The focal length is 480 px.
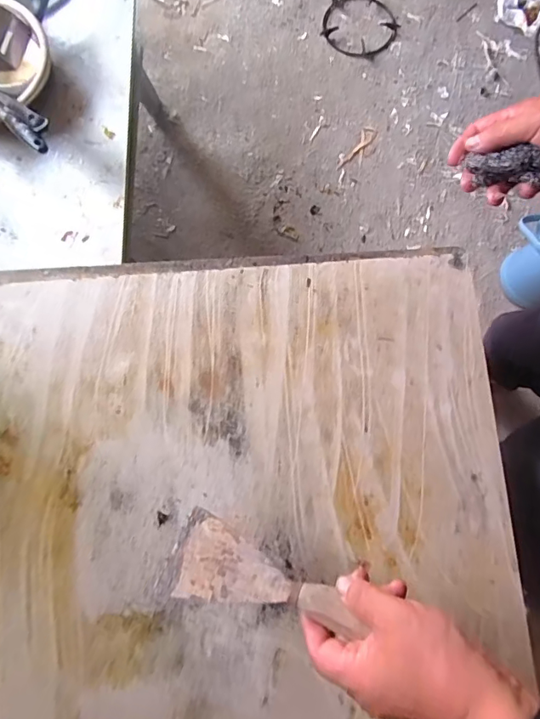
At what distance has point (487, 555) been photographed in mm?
527

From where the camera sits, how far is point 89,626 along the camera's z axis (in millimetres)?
572

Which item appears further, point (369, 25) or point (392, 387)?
point (369, 25)

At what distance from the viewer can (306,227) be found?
1.245 m

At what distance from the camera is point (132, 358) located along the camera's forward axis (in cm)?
58.3

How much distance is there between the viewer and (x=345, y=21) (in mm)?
1237

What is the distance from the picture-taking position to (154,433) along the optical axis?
0.571 m

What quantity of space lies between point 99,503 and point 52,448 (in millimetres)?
80

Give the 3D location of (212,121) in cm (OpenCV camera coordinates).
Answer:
(-16.5, -68.3, 128.2)

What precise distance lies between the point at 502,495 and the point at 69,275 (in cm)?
55.0

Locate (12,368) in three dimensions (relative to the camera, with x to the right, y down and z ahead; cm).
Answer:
(-28.2, -0.2, 59.3)

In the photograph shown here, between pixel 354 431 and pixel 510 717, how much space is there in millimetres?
264

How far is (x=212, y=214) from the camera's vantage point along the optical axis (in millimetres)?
1262

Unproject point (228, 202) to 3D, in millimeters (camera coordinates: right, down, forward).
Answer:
(-110, -435, 1261)

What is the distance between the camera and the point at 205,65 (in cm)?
129.0

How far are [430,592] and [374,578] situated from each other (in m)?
0.062

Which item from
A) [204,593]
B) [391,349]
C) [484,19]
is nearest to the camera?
[204,593]

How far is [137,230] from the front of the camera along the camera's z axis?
1.275m

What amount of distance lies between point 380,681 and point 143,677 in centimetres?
27.8

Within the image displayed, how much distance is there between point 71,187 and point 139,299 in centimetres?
40.9

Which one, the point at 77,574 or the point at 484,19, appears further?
the point at 484,19

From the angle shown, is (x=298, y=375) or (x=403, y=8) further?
(x=403, y=8)

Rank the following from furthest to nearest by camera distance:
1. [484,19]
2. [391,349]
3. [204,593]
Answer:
[484,19]
[391,349]
[204,593]
